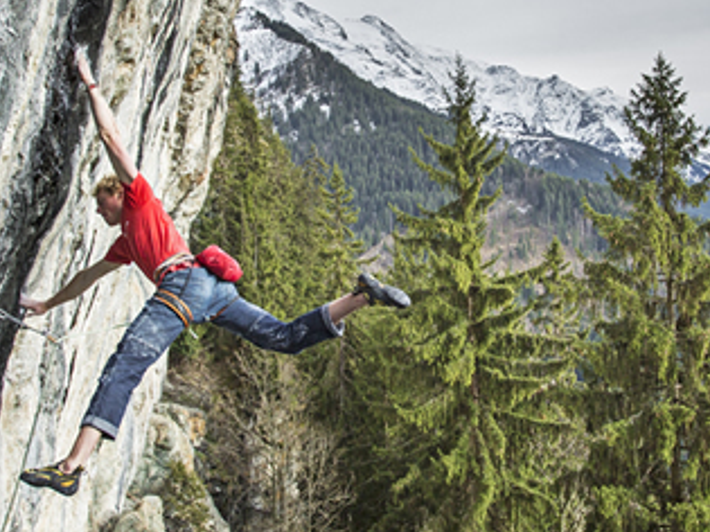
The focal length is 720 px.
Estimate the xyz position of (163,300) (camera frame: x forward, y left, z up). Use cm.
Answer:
(634, 158, -28)

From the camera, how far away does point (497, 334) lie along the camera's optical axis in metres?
13.6

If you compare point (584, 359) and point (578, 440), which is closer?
point (584, 359)

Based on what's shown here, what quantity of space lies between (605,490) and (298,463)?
30.3ft

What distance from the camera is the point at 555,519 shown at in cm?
1425

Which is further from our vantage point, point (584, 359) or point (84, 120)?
point (584, 359)

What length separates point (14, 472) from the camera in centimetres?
711

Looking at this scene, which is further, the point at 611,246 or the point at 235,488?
the point at 235,488

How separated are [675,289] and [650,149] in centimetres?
273

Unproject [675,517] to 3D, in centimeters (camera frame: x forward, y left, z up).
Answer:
(1178, -537, -417)

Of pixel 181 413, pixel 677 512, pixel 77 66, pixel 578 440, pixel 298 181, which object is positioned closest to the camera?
pixel 77 66

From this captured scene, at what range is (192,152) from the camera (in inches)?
586

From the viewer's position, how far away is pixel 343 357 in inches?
893

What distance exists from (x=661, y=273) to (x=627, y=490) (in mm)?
3791

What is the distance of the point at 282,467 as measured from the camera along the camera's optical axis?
19276 millimetres

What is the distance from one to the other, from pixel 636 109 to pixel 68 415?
11.0m

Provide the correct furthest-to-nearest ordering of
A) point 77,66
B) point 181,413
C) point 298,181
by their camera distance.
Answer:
point 298,181
point 181,413
point 77,66

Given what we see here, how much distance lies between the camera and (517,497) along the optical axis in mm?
14044

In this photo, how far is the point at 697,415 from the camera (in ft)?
38.7

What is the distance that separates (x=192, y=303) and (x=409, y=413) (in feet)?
26.4

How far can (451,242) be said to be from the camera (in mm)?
13794

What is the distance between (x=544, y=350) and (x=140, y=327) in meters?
9.39

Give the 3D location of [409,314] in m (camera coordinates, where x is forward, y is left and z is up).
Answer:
(14.73, -1.18, -0.96)
